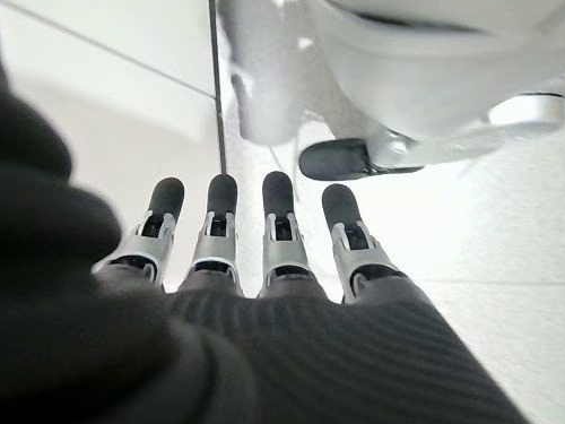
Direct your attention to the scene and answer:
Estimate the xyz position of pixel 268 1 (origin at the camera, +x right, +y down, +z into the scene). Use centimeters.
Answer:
(-2.2, -34.2, 52.9)

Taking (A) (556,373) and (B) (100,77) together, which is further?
(A) (556,373)

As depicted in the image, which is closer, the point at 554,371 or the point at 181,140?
the point at 181,140

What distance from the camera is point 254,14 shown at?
53.3 cm

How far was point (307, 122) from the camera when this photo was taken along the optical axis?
0.544 metres

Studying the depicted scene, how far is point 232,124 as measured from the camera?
550 millimetres

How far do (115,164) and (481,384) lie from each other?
0.268 m

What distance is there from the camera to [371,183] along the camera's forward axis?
21.31 inches

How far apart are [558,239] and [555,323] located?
0.383ft

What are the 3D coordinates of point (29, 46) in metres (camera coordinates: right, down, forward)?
(-0.155, -0.102, 0.179)

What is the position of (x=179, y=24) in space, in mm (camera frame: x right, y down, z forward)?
(-120, -221, 366)

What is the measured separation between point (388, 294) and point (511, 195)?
519mm

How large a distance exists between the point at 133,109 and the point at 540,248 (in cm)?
55.3

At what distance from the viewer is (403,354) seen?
0.211 feet

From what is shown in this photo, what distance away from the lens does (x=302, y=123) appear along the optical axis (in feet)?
1.787

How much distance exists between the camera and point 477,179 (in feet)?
1.715

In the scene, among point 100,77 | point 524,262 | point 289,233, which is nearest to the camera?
point 289,233

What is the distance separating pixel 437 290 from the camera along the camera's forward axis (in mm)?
546

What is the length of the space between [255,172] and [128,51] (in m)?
0.308

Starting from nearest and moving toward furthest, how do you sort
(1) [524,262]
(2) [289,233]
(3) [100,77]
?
(2) [289,233]
(3) [100,77]
(1) [524,262]

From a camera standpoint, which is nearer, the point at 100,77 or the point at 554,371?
the point at 100,77

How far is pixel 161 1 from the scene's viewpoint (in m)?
0.329
